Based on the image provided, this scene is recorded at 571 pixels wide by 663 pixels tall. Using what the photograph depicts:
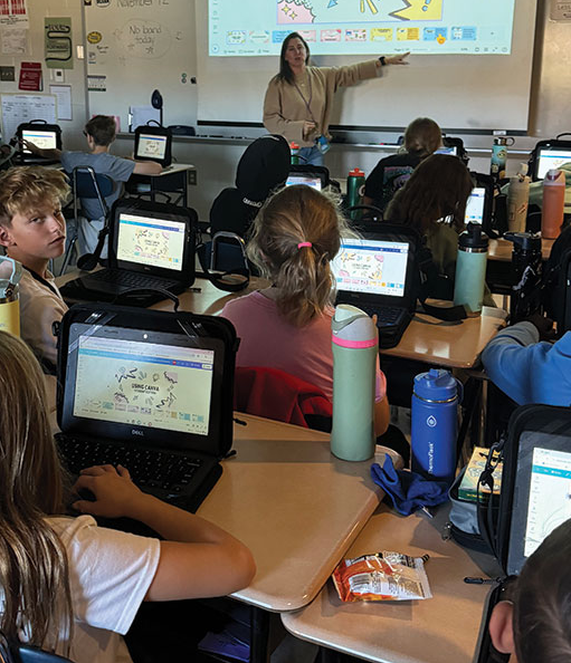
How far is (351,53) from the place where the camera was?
20.1ft

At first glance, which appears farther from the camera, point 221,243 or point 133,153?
point 133,153

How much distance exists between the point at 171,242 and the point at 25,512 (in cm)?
205

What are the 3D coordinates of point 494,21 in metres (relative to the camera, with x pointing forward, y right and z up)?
(5.68, 1.38, 2.06)

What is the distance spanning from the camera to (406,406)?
307cm

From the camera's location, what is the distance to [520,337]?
84.8 inches

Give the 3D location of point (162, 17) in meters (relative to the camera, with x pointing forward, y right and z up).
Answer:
(6.75, -1.00, 2.55)

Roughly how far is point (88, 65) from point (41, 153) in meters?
1.76

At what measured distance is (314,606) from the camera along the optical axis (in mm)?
1274

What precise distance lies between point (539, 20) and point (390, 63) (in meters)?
1.01

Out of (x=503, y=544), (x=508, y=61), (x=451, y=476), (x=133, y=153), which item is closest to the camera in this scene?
(x=503, y=544)

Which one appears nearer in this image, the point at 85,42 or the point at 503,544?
the point at 503,544

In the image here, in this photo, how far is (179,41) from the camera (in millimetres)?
6743

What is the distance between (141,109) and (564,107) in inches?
131

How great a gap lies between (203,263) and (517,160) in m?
3.25

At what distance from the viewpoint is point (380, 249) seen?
2.82 meters

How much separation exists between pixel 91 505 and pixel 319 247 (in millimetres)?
1005

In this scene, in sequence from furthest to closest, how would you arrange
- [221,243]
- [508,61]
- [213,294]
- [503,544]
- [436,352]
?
[508,61] > [221,243] > [213,294] > [436,352] > [503,544]

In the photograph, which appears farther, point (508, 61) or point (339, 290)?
point (508, 61)

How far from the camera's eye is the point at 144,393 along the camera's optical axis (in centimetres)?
163

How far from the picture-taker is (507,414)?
2.65 metres

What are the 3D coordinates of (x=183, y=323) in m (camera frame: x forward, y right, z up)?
(1.59, -0.19, 0.02)

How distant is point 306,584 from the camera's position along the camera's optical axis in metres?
1.29
